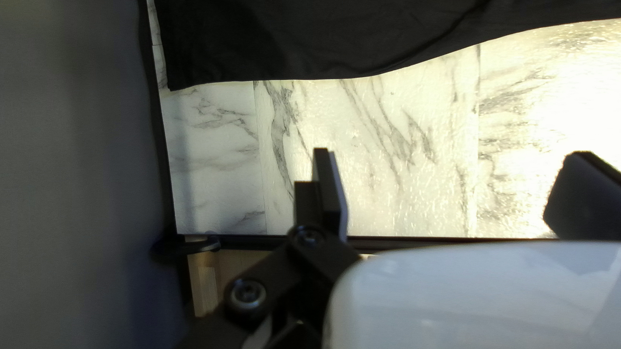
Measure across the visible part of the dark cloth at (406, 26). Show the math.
Physical size ~ 51.3 cm
Edges: (160, 26), (541, 26)
Apparent size = 541 - 160 = 381 px
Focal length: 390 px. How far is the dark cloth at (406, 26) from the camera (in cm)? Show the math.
Depth = focal length * physical size / apparent size = 390 * 51.3 / 381 = 52.5 cm
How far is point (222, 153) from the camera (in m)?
0.604
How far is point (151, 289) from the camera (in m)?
0.627
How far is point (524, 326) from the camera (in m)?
0.062
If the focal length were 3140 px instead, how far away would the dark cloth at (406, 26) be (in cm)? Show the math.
Depth = focal length * physical size / apparent size = 3140 * 51.3 / 381 = 422.8 cm
